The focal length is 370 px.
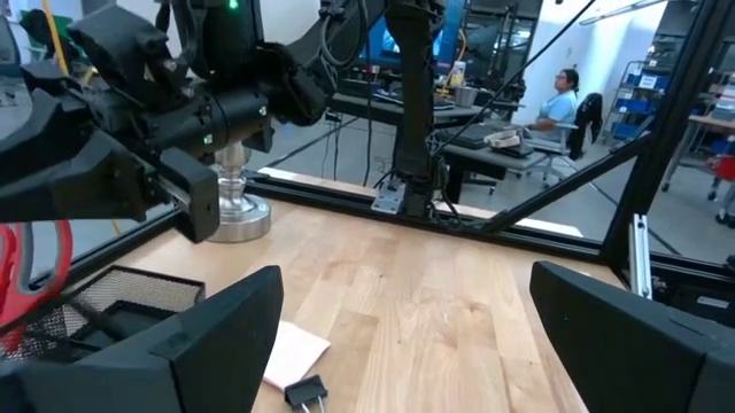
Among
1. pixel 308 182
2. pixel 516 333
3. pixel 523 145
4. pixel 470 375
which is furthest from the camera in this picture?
pixel 523 145

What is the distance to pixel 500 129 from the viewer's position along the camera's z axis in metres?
1.214

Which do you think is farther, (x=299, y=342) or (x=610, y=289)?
(x=299, y=342)

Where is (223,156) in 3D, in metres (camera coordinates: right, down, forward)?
(-0.218, -0.080, 0.549)

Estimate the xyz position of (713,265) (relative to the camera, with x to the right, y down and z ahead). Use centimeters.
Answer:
(61.8, 10.0, 66.3)

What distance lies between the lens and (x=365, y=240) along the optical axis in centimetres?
62.4

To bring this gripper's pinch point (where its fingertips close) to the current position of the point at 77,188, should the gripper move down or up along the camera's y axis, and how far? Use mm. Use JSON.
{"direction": "up", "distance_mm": 32}

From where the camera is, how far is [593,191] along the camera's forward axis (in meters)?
3.814

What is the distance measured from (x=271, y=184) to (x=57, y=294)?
52.6 centimetres

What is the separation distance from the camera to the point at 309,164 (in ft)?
12.043

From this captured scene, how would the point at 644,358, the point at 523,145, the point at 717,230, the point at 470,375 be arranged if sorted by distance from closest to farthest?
1. the point at 644,358
2. the point at 470,375
3. the point at 523,145
4. the point at 717,230

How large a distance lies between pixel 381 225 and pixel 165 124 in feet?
1.552

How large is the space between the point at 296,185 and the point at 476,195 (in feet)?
8.947

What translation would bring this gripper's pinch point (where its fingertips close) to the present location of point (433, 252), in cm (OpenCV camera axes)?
(9.4, 5.2, 50.7)

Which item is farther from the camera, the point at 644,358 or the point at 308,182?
the point at 308,182

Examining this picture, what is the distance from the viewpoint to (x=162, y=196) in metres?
0.239

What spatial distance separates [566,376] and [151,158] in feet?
1.431

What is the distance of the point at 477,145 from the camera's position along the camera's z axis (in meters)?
1.116

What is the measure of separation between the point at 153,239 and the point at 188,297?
0.711ft

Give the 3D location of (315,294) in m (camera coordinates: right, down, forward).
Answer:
(-0.070, 0.106, 0.470)

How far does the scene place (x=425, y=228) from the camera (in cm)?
69.3

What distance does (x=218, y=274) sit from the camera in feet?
1.574

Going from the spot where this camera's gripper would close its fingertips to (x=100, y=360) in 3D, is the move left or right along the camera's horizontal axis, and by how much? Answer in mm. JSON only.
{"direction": "left", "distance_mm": 52}

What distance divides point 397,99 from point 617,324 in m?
1.267

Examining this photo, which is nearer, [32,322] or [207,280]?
[32,322]

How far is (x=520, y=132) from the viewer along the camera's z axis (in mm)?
1098

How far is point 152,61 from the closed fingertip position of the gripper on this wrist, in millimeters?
211
